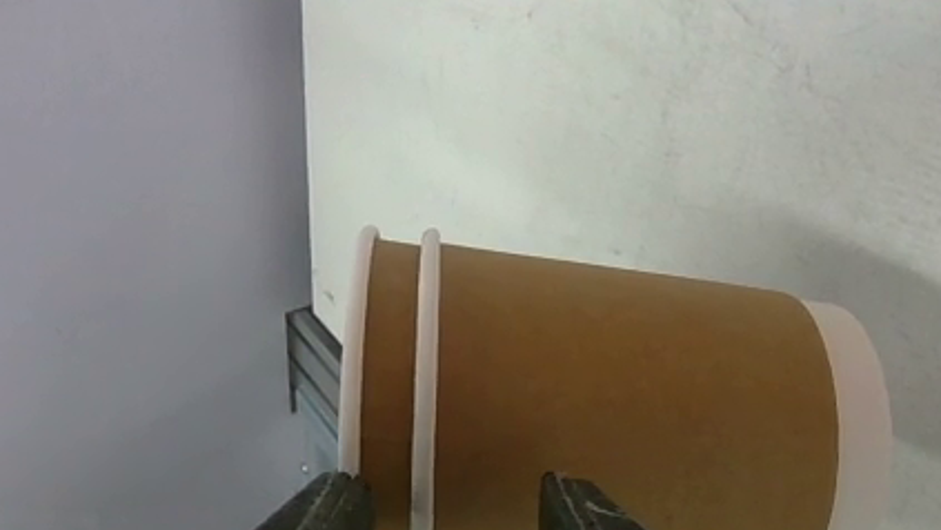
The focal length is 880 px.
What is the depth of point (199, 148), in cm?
55.1
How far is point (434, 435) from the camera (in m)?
0.15
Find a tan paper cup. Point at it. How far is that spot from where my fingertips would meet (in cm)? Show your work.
Where the fingertips would meet: at (440, 452), depth ≈ 14.9 cm
Tan paper cup: at (721, 406), depth ≈ 16.3 cm
Ahead = object depth - fingertip depth = 16.3 - 14.9 = 1.4 cm
Right of the fingertips ≈ 5.2 cm
Down from the fingertips ≈ -0.7 cm
Straight-line distance = √(ahead² + right² + down²) = √(1.4² + 5.2² + (-0.7)²) = 5.4 cm
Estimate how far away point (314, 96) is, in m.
0.52
